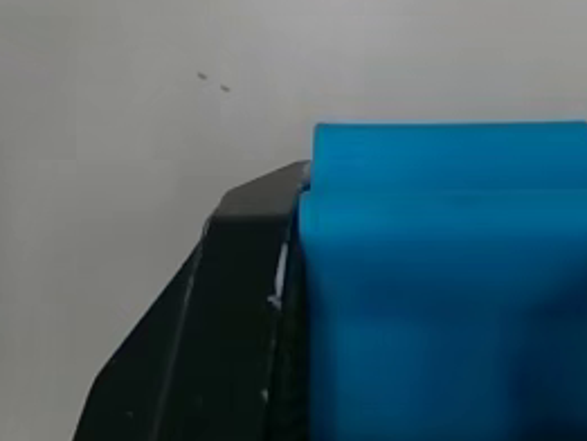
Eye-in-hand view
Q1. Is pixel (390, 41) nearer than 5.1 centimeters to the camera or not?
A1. no

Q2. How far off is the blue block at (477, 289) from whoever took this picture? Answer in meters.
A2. 0.075 meters

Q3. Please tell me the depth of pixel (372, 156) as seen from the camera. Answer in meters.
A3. 0.084 meters

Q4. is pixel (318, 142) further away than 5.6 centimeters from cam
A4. yes

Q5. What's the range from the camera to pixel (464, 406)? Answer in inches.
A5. 3.0 inches

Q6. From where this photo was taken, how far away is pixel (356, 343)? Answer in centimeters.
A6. 7.7 centimeters

